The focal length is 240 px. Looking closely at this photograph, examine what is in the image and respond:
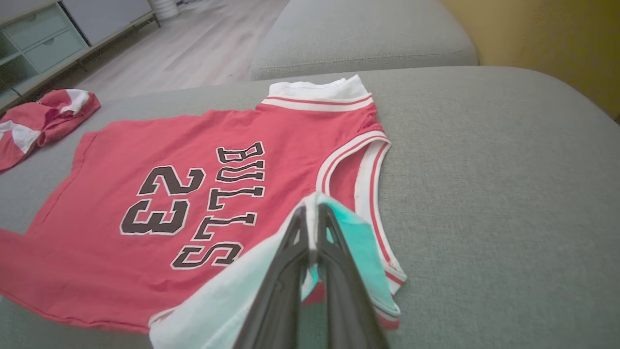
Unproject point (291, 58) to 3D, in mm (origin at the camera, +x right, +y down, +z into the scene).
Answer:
(-43, -320, 561)

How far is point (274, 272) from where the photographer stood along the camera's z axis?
72 mm

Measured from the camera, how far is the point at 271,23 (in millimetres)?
1928

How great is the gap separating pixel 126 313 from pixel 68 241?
0.455 feet

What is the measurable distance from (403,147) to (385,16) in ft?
1.737

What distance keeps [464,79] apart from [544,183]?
209 millimetres

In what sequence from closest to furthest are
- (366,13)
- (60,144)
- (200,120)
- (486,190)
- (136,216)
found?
(486,190) → (136,216) → (200,120) → (60,144) → (366,13)

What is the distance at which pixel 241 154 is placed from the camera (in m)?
0.282

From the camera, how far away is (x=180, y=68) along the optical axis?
1.574 meters

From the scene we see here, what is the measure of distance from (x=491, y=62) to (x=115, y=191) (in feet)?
2.385

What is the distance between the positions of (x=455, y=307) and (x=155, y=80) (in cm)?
192.9

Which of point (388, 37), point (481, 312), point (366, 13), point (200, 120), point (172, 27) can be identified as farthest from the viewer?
point (172, 27)

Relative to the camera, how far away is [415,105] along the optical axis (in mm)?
310

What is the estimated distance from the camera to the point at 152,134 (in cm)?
33.8

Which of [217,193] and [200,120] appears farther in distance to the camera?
[200,120]

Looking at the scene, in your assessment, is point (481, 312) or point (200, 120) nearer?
point (481, 312)

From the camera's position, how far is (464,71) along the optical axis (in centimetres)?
37.3

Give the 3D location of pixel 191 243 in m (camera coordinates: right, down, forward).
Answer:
(-0.112, 0.046, 0.223)

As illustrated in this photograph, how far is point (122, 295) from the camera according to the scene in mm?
202

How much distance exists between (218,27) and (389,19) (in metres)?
2.106

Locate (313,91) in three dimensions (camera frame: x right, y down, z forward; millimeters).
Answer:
(4, -135, 315)

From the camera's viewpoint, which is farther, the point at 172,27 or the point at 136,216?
the point at 172,27

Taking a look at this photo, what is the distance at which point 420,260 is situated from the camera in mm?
193
